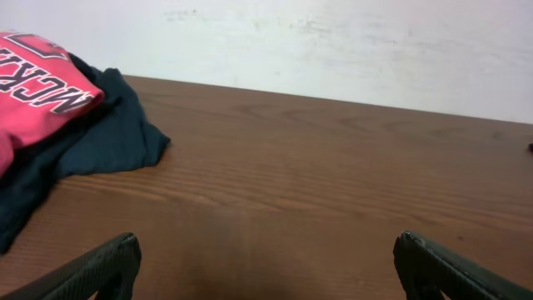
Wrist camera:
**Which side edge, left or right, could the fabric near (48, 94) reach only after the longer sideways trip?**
right

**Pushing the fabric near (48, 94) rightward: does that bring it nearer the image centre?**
yes

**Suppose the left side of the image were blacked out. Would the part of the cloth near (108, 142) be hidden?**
yes

